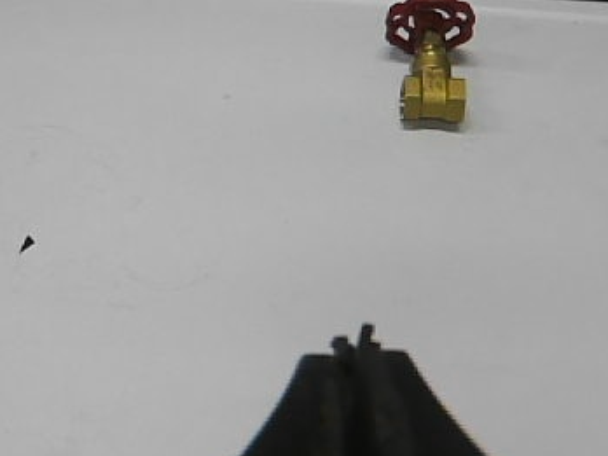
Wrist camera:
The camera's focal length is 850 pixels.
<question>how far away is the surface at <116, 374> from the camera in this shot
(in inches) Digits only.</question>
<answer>14.5</answer>
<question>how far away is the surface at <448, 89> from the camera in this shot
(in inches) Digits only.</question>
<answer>18.1</answer>
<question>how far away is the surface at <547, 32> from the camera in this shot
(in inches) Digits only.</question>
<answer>20.9</answer>
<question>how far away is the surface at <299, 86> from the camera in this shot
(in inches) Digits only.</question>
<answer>19.3</answer>
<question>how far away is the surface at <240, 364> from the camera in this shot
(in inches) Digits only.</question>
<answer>14.7</answer>
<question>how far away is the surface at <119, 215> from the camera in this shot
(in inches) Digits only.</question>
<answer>16.7</answer>
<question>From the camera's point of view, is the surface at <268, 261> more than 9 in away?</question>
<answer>yes</answer>
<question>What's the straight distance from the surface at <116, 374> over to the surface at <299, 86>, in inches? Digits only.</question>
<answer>8.0</answer>
